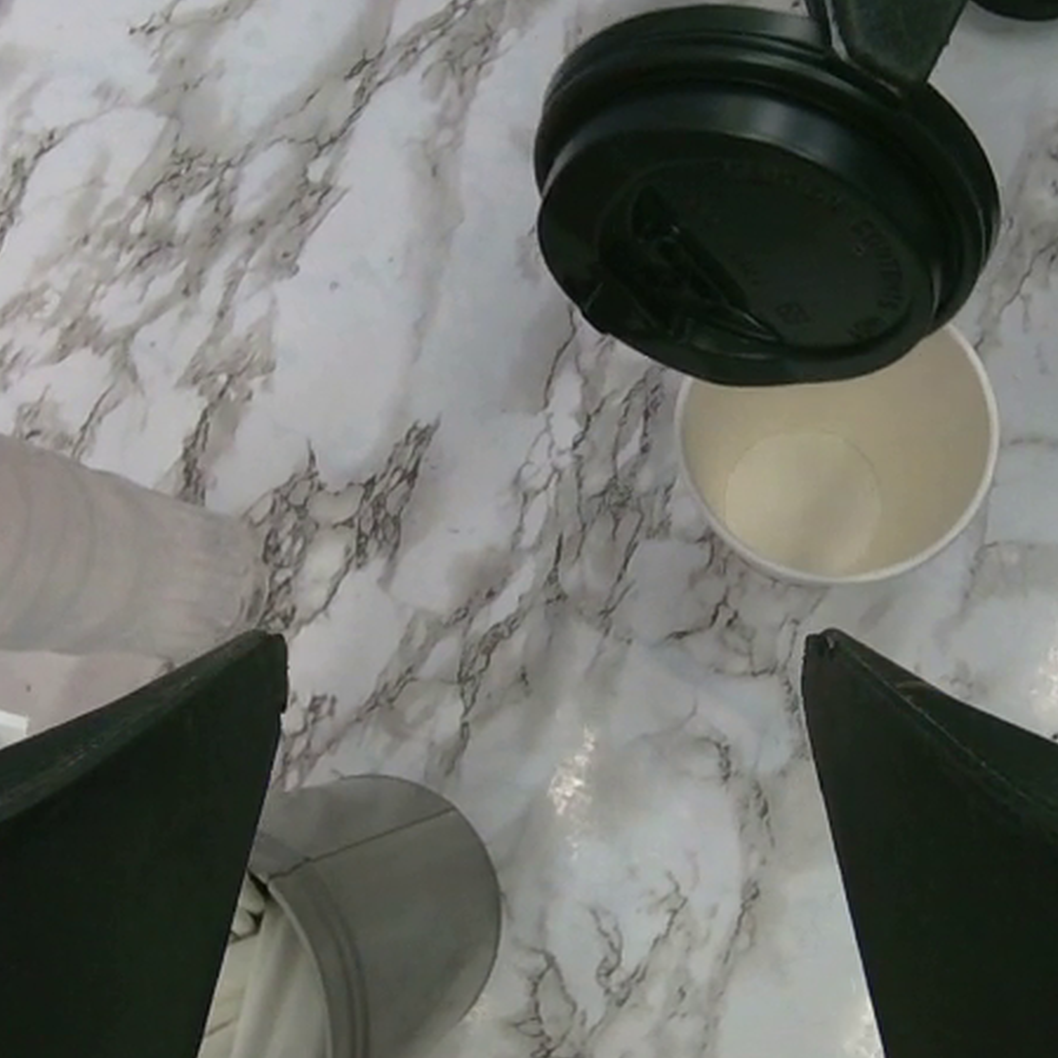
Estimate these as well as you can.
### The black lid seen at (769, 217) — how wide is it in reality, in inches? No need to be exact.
3 inches

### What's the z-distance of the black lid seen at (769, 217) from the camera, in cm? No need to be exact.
16 centimeters

